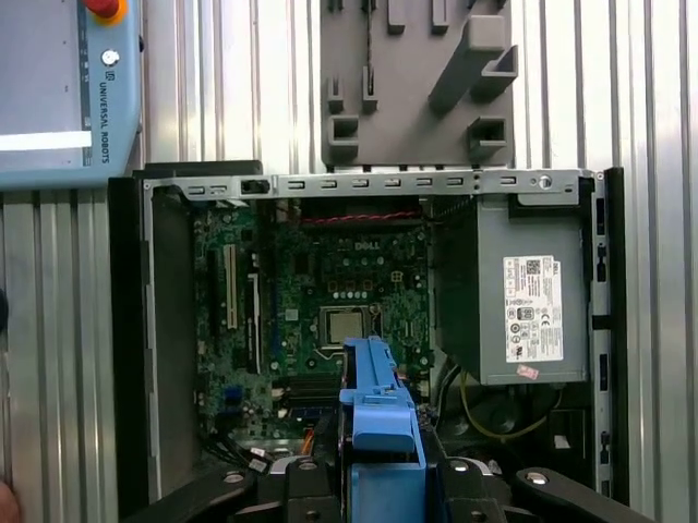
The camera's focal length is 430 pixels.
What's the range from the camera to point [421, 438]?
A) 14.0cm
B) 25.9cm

A

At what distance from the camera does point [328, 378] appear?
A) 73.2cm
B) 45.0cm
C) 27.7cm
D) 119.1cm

B

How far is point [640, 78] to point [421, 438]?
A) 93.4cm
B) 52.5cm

B

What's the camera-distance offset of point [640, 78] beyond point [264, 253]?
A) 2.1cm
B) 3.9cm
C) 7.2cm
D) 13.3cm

C

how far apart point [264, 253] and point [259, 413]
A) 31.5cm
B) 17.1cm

B

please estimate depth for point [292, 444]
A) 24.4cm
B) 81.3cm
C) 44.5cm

C

